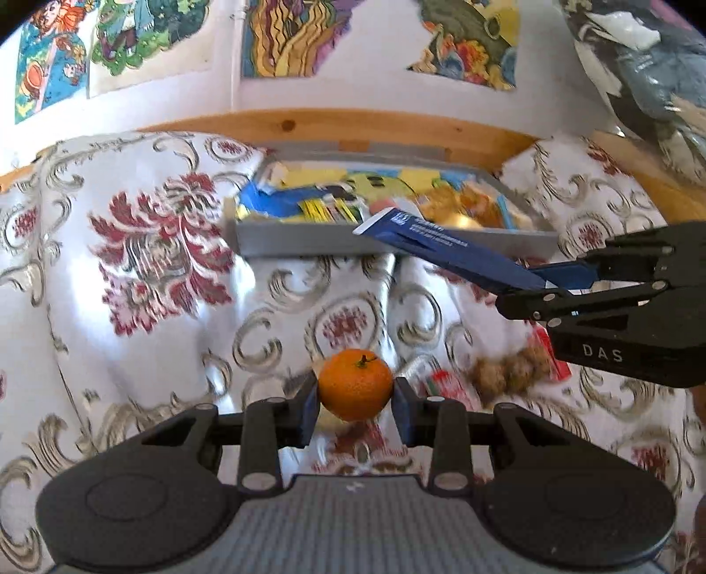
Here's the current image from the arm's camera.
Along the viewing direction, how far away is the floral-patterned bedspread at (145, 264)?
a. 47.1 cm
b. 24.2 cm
b
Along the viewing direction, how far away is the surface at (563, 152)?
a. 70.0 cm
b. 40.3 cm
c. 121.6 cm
b
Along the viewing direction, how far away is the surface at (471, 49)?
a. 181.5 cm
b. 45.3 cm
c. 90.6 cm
b
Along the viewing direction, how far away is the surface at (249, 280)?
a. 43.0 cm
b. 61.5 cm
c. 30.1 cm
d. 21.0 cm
c
